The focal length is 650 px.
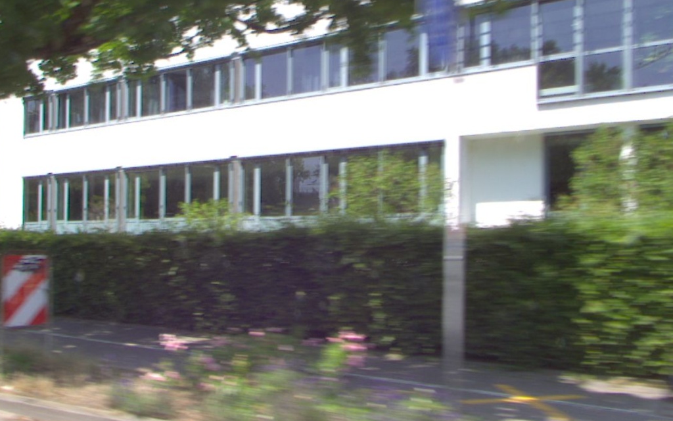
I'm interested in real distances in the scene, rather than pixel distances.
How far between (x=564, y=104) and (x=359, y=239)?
8577mm

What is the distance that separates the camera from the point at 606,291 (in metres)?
7.22

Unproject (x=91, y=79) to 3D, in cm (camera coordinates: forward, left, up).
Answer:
(864, 337, 172)

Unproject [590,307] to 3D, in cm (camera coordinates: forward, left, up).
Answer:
(721, -272, -101)

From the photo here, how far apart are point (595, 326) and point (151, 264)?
22.3 feet

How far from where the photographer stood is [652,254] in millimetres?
6986

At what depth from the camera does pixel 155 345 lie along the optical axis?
9091 mm

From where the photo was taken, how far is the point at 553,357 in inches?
312

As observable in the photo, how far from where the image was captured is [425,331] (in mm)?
8288

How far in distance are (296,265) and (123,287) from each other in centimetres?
363

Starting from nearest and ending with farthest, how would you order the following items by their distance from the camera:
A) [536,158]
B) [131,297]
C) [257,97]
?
[131,297]
[536,158]
[257,97]

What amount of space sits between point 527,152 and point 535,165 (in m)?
0.38

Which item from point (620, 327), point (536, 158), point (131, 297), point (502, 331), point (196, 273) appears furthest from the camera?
point (536, 158)

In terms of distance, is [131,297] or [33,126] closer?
[131,297]

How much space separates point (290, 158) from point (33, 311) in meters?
12.5

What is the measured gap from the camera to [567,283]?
7299mm

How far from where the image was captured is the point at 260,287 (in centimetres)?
958

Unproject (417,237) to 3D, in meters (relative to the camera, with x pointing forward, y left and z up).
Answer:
(8.43, -1.02, -0.33)

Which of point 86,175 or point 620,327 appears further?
point 86,175

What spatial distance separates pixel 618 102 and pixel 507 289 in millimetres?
8846

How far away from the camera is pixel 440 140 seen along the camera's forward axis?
1670 cm

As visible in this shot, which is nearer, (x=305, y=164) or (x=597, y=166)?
(x=597, y=166)

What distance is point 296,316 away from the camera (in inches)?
365
